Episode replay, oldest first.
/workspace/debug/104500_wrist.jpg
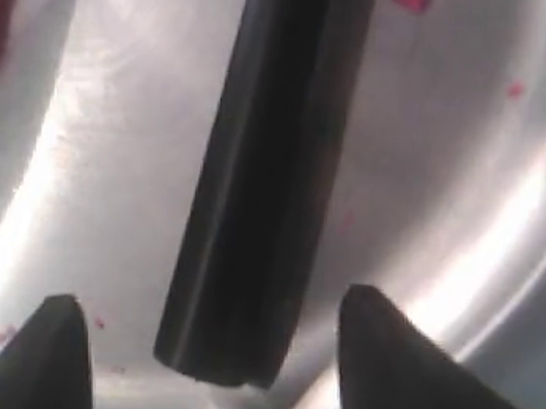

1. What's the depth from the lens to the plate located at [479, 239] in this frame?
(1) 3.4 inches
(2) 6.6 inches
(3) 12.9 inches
(2) 6.6 inches
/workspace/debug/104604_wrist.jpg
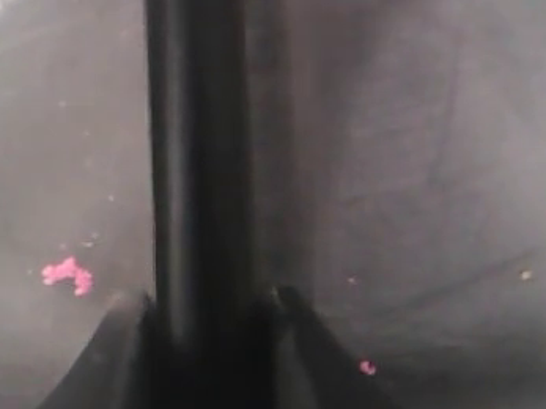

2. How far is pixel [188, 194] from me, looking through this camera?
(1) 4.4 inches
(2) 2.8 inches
(1) 4.4 inches
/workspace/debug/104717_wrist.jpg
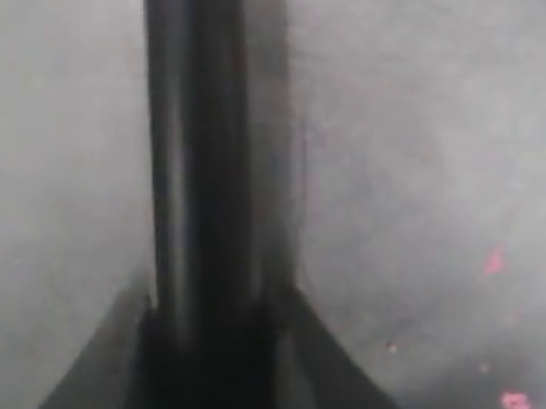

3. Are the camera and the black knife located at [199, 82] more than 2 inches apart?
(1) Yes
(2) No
(1) Yes
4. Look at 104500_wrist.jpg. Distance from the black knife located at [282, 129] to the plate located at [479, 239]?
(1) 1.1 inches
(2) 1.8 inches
(2) 1.8 inches
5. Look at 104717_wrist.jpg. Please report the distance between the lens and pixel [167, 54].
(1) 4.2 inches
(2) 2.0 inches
(1) 4.2 inches
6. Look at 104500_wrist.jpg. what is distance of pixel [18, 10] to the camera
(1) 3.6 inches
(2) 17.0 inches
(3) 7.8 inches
(3) 7.8 inches
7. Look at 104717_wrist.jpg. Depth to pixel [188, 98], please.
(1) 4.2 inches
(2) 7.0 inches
(1) 4.2 inches
